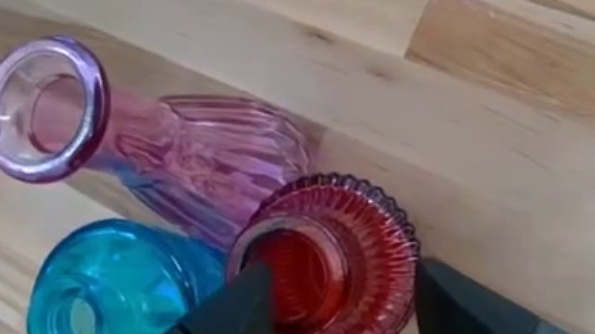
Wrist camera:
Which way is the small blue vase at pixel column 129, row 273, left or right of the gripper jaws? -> left
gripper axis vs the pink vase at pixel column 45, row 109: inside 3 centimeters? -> nope
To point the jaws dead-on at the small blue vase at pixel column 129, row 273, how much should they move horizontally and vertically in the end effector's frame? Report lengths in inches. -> 2.7 inches left; 1.2 inches down
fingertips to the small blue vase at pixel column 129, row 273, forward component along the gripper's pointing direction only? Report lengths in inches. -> 2.2 inches
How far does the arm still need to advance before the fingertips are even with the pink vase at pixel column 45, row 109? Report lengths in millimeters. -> 21 millimeters
